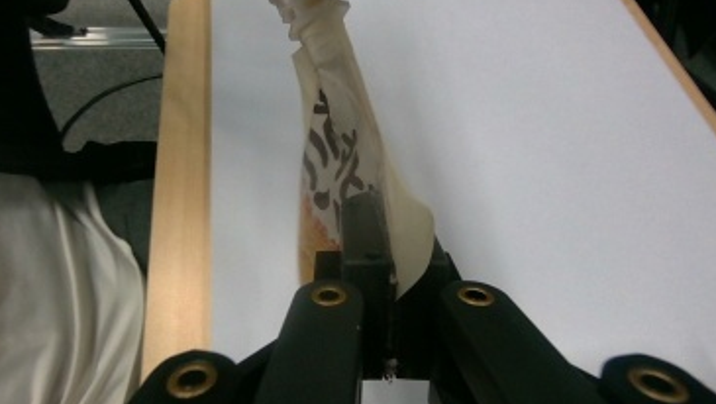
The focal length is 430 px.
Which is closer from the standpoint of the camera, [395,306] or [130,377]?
[395,306]

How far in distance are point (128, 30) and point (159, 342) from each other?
4.304 ft

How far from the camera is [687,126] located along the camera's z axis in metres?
0.445

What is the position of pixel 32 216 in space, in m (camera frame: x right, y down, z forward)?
(-0.264, 0.012, 0.328)

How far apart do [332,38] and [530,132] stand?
0.365 meters

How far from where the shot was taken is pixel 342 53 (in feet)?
0.327

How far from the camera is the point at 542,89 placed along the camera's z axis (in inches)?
17.78

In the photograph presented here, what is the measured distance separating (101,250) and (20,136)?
12.6 centimetres

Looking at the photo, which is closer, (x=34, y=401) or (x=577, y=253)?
(x=34, y=401)

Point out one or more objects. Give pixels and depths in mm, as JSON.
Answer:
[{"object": "packet", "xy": [346, 159], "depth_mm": 111}]

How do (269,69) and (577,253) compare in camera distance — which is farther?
(269,69)

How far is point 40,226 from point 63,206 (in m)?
0.045

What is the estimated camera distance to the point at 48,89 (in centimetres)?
116.5

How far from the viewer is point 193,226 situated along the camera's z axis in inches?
13.81

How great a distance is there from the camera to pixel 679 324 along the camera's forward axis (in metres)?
0.336

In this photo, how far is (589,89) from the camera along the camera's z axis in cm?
46.0

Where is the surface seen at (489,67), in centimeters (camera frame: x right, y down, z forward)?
(13.8, -14.2, 46.0)

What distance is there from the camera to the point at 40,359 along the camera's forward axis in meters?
0.271
